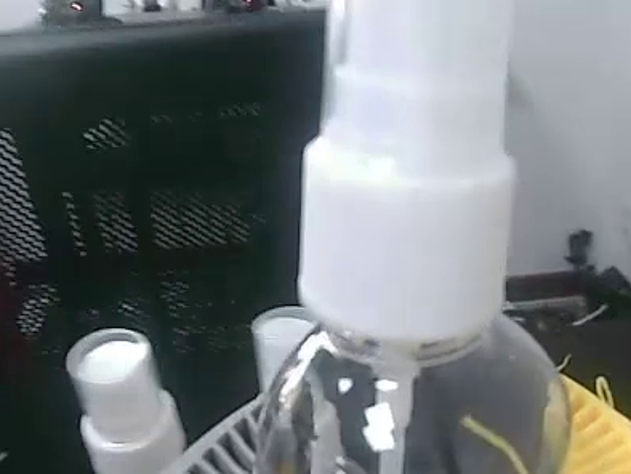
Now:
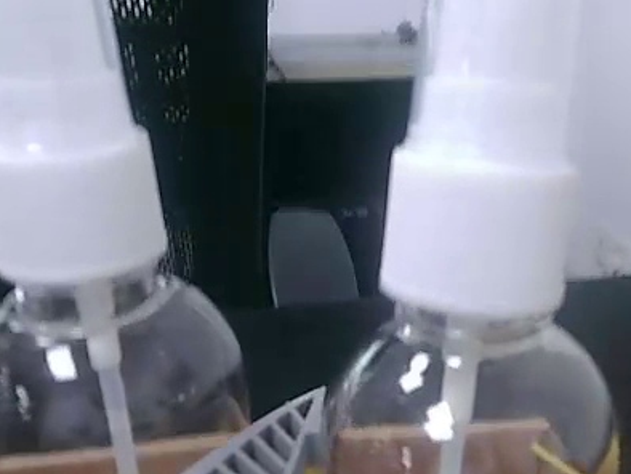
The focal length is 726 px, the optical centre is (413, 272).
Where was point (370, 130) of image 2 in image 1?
hidden
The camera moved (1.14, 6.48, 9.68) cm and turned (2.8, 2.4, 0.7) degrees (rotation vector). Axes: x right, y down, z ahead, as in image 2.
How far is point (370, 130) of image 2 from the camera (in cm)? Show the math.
Same point in image 1: hidden, so can't triangulate
Estimated depth: about 137.4 cm
